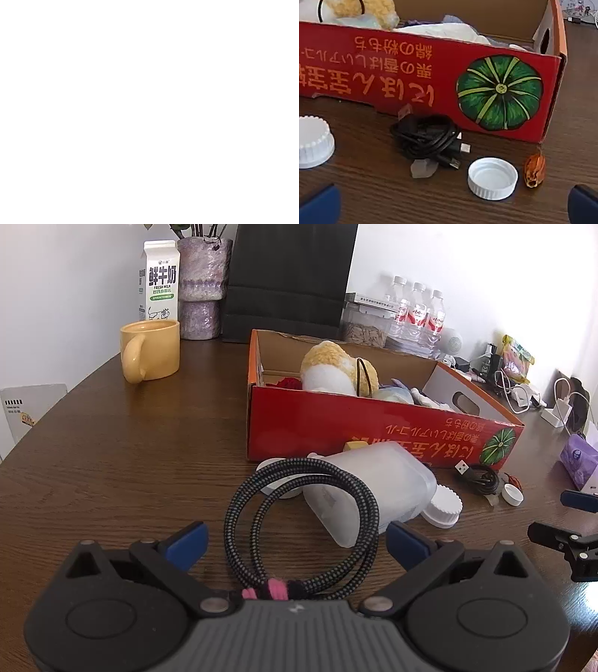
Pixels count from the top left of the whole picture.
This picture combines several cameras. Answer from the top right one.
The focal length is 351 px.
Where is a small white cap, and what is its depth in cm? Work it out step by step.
Position in the image: (492, 179)
Endpoints: (467, 172), (516, 185)
Size in pixels = √((516 − 467)² + (185 − 172)²) = 51 px
Actual size ≈ 3.0 cm
Distance = focal length × actual size / size in pixels = 351 × 3.0 / 51 = 20.6 cm
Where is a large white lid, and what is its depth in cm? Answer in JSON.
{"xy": [306, 141], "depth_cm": 21.2}
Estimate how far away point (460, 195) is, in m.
0.21
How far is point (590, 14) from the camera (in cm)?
56.9
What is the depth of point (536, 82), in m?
0.23
